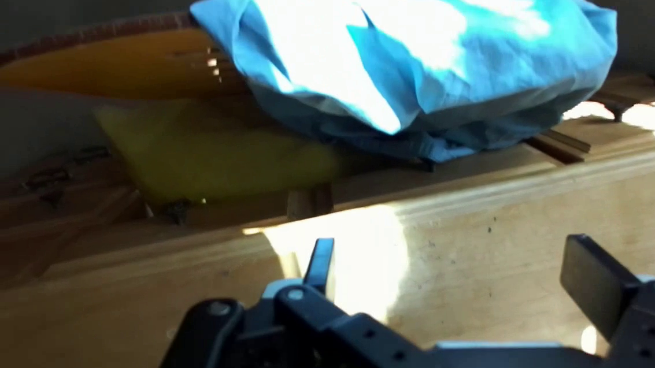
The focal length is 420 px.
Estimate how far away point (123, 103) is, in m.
0.59
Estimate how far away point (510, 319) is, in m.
0.43
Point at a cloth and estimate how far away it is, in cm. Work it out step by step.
Position in the image: (430, 73)
Endpoints: (243, 74), (606, 74)
Size in pixels = 606 − 243 = 363 px
Real size ≈ 24.9 cm
Depth = focal length × real size / size in pixels = 420 × 24.9 / 363 = 28.8 cm
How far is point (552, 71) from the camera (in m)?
0.28
